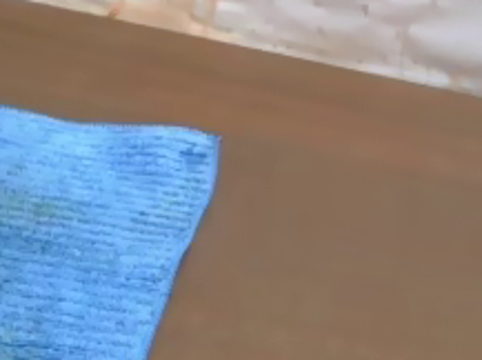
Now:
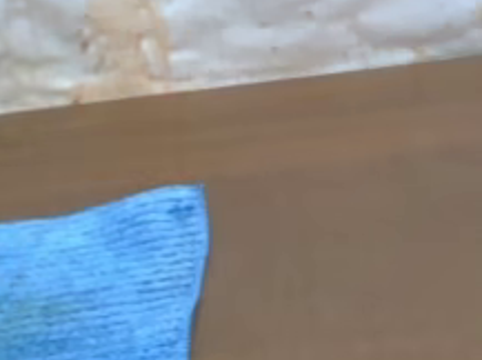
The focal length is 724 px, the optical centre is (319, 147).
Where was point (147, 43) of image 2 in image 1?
out of view
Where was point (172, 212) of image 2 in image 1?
[183, 154]
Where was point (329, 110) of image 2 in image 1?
[356, 106]
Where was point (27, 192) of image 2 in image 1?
[44, 87]
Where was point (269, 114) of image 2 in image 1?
[298, 91]
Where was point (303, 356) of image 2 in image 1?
[277, 333]
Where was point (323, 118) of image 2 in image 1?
[348, 112]
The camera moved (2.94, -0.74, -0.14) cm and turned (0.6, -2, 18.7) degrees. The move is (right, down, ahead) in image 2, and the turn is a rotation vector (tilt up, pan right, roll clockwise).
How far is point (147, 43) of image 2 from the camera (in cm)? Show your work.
Match in image 1: out of view, so can't triangulate
Depth by eye ≈ 60.1 cm
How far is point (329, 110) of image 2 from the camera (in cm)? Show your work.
Match in image 1: (356, 106)
Lens distortion: small
With the camera's turn undone = (356, 106) rotated by (-0.6, 2, -18.7) degrees = (367, 100)
Shift in x = 367 − 329 = 38 px
Pixels from centre = 367 − 319 = 48 px
Depth = (focal length × move right − pixels from centre × move ahead) ÷ shift = (724 × 2.94 − 48 × (-0.14)) ÷ 38 = (2128.56 − (-6.72)) ÷ 38 = 2135.28 ÷ 38 = 56.2 cm
